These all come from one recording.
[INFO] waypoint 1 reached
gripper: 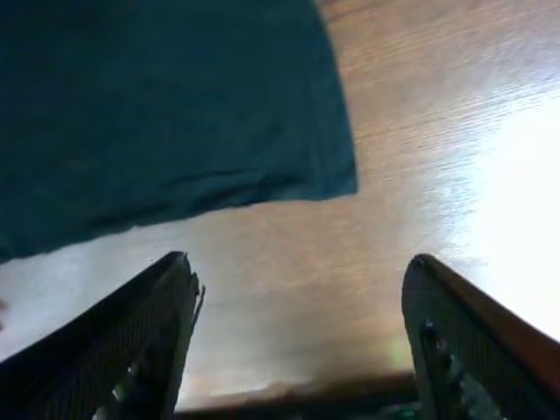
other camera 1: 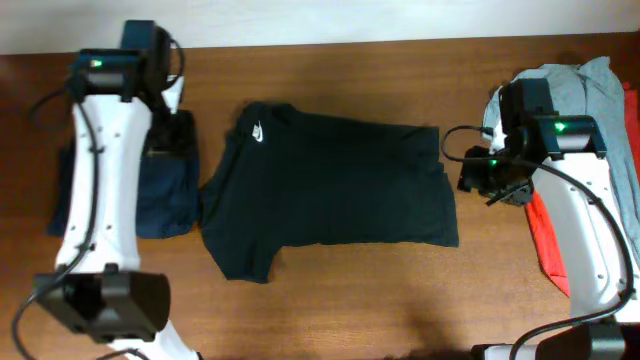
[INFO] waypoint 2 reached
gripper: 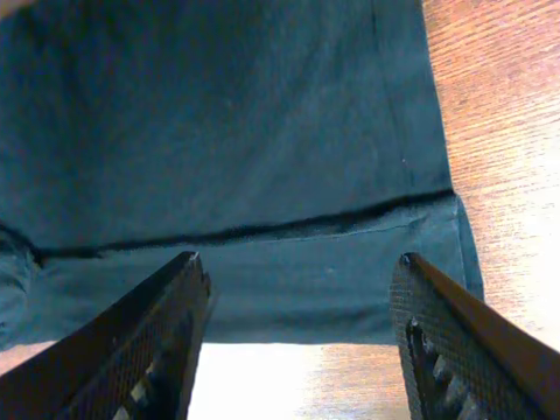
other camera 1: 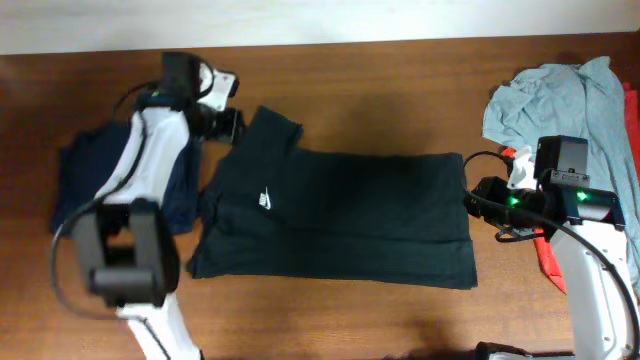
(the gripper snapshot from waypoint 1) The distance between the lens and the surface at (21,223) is 0.325 meters.
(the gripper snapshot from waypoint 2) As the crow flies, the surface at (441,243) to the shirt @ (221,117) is 0.159 meters.
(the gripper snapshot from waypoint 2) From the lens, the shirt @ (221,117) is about 0.249 meters away.
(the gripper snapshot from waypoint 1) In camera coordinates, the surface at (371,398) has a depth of 0.357 meters.
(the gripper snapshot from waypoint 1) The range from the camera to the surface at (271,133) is 0.259 meters.
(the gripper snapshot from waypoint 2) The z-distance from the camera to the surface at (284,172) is 0.244 meters.
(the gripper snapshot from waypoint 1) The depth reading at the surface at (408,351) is 0.334 meters.
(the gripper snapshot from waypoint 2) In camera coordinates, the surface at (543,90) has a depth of 0.173 meters.
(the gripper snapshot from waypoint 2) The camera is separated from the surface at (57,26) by 0.279 meters.
